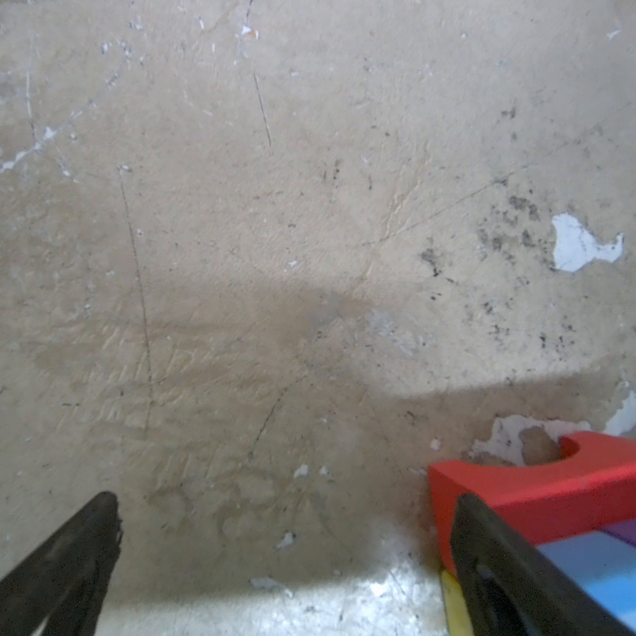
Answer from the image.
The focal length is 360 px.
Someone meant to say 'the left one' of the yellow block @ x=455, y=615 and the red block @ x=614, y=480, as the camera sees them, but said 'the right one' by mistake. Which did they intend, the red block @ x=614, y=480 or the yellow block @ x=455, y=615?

the yellow block

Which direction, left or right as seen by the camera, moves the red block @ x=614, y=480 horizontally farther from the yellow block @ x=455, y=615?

right

